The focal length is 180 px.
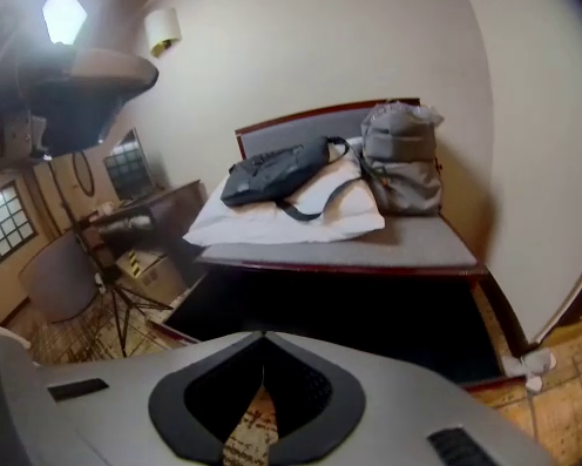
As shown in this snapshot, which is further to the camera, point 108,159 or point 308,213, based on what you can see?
point 108,159

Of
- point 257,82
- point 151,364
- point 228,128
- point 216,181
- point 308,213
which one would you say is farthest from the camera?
point 216,181

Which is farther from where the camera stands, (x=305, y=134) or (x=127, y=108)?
(x=127, y=108)

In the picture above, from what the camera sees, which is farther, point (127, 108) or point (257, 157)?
point (127, 108)

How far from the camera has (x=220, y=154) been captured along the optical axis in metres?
0.977

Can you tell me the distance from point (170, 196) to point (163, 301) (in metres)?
0.710

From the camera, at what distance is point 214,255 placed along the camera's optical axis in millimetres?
587

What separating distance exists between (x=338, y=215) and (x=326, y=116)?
51.9 centimetres

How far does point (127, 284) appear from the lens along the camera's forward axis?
1.202 m

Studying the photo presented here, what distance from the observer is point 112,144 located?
1.150 meters

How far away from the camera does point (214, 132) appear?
911mm

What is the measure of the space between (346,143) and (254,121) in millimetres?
513

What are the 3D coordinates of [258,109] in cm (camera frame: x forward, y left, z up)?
(80.5, 14.6, 63.7)

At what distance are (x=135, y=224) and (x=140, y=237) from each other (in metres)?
0.145

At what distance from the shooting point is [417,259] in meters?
0.413

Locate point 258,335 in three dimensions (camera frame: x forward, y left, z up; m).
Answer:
(0.092, 0.017, -0.059)

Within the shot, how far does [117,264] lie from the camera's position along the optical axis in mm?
1006

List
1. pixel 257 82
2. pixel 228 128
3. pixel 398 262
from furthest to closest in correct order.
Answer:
pixel 228 128, pixel 257 82, pixel 398 262

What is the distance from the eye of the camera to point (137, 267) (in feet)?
2.955

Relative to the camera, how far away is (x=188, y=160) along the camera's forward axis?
1.049 m

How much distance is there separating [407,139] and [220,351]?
0.650 m

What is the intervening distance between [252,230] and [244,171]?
0.280 meters

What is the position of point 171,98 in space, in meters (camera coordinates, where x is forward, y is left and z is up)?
(0.841, 0.734, 0.904)
